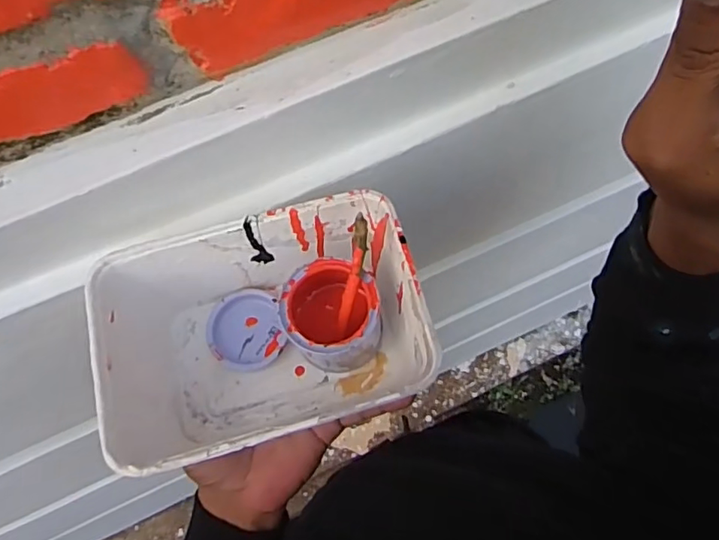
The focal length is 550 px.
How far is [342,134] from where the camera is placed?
34.3 centimetres

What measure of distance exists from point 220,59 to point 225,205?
9.6 centimetres

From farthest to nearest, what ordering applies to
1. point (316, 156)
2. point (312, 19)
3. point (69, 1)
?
1. point (316, 156)
2. point (312, 19)
3. point (69, 1)

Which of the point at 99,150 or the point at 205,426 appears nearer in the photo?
the point at 99,150

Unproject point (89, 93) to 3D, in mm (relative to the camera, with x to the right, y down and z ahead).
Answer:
(-129, -85, 271)

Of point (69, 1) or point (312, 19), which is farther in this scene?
point (312, 19)

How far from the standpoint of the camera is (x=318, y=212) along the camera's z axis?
0.321m

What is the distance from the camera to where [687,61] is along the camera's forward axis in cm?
16.2

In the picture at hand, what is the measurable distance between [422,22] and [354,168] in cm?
9.6

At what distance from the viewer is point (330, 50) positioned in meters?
0.301

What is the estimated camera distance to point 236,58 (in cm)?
28.6

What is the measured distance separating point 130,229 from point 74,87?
0.094 m

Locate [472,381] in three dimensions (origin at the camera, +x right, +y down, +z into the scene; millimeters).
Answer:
(316, 312, 1512)

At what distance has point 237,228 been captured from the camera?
0.317 m

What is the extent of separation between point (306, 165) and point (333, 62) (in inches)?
2.76

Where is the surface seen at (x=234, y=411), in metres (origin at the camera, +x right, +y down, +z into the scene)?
(-0.079, 0.089, 0.350)

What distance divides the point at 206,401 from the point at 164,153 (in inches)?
6.12

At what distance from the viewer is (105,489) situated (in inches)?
60.31

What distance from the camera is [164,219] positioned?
1.126ft

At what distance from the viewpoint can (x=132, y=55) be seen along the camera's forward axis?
0.855 feet

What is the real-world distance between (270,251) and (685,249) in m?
0.232

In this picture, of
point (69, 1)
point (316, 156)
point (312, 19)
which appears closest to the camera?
point (69, 1)

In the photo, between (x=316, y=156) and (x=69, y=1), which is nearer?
(x=69, y=1)
